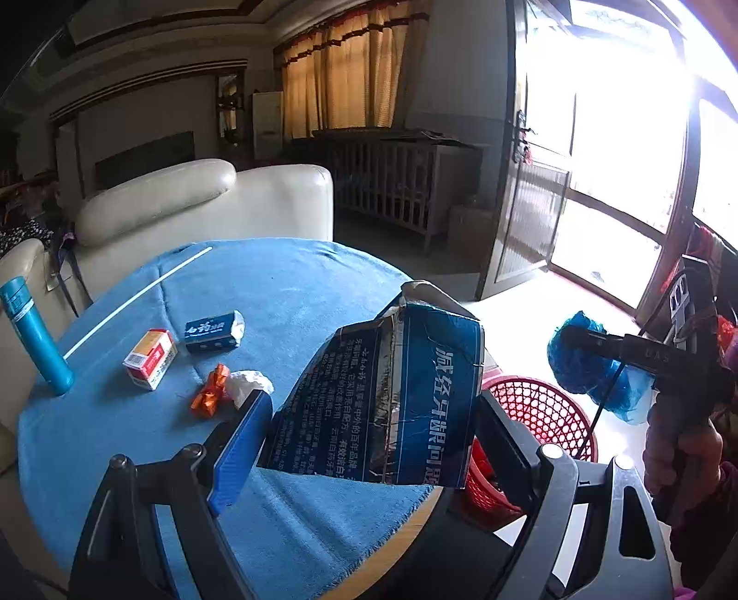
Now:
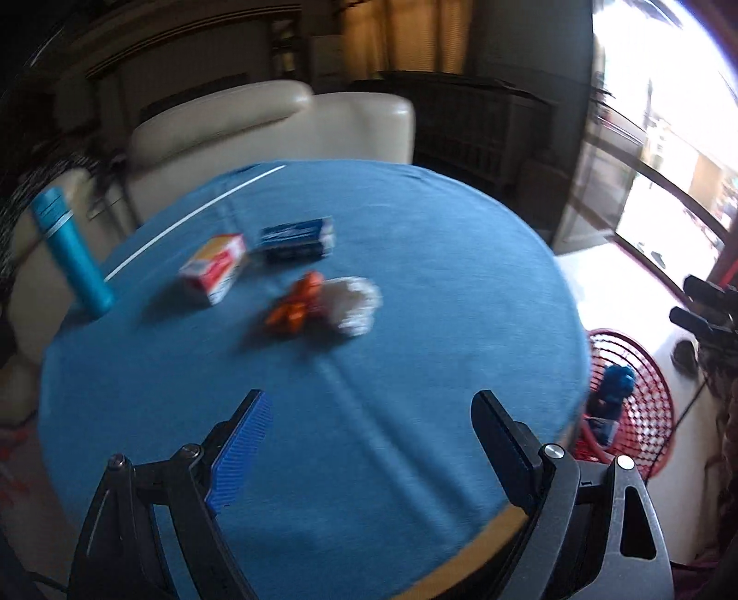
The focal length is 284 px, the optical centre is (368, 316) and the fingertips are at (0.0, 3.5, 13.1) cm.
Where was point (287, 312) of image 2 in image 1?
[203, 400]
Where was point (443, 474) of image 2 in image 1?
[325, 521]
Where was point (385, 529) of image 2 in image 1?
[282, 562]
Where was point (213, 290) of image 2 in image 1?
[149, 378]
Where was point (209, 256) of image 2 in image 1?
[145, 350]
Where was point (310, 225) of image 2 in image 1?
[223, 320]
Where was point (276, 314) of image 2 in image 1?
[197, 399]
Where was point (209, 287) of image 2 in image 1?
[146, 376]
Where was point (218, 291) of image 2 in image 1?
[153, 379]
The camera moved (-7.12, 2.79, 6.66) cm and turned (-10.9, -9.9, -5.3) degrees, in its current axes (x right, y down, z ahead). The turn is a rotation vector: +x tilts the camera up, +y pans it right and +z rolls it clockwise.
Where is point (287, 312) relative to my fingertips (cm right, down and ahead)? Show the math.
In image 1: (203, 400)
Lens distortion: too large to triangulate
Depth: about 26.0 cm
Right of the camera: about -7.6 cm
Down from the camera: about -0.4 cm
From the fingertips = (right, down, depth) - fingertips = (-7.6, -0.4, 26.0) - (0.0, 3.5, 13.1) = (-7.6, -3.9, 12.9) cm
Between the fingers? no
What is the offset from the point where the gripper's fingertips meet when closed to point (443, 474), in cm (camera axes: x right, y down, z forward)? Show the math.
In image 1: (325, 521)
Lens distortion: too large to triangulate
Depth: about 17.9 cm
Right of the camera: about 5.4 cm
Down from the camera: about 11.5 cm
From the fingertips = (right, down, depth) - fingertips = (5.4, 11.5, 17.9) - (0.0, 3.5, 13.1) = (5.4, 8.0, 4.8) cm
Between the fingers? no
